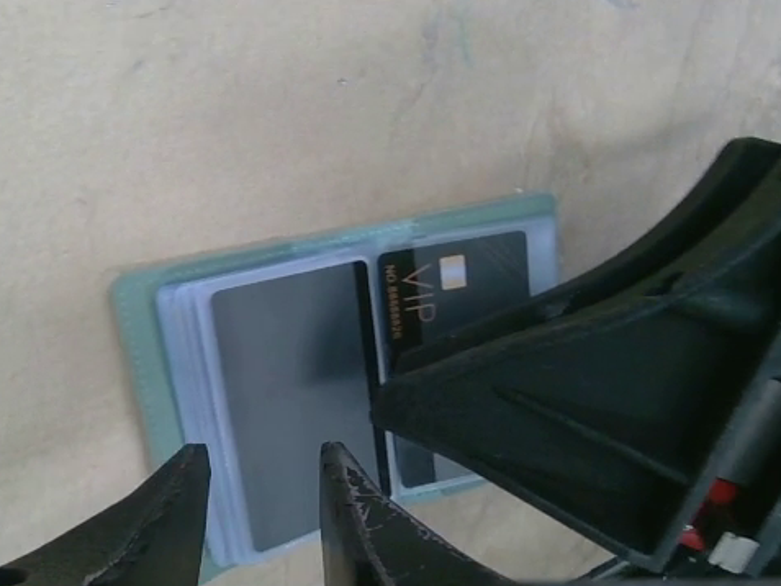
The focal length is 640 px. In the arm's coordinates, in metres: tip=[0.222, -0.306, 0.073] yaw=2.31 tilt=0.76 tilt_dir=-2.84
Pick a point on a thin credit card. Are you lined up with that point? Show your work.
Thin credit card: at (444, 287)
Spot straight below the gripper: (202, 403)
Error right in the image: about 0.080 m
Error up in the image: about 0.036 m
Image right, in the arm's axes = (cos(yaw), sin(yaw)) = (cos(2.31), sin(2.31)) = (-0.674, 0.739)
Image up, in the arm's axes = (-sin(yaw), cos(yaw)) = (-0.739, -0.674)
Move = error right * image right + error up * image up = 0.080 * (-0.674, 0.739) + 0.036 * (-0.739, -0.674) = (-0.081, 0.035) m
Target = tip + move = (0.222, -0.306) + (-0.081, 0.035) = (0.141, -0.271) m
Distance to move = sqrt((-0.081)^2 + 0.035^2) = 0.088 m
Lined up (within 0.02 m)? 0.088 >= 0.02, so no
